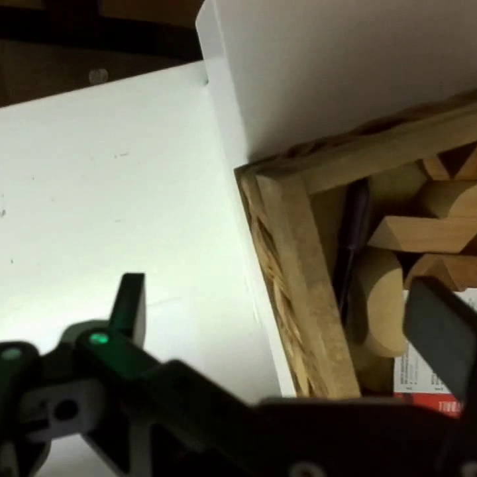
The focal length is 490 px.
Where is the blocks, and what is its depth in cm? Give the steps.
Location: (427, 233)
Endpoints: (373, 233), (474, 236)
Span in the image = sqrt((474 - 373)^2 + (236 - 233)^2) = 101 px
Real span ≈ 6.1 cm
Depth = focal length * real span / span in the image = 490 * 6.1 / 101 = 29.6 cm
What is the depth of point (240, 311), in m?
0.55
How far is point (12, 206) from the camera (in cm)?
49.3
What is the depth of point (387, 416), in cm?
9.3
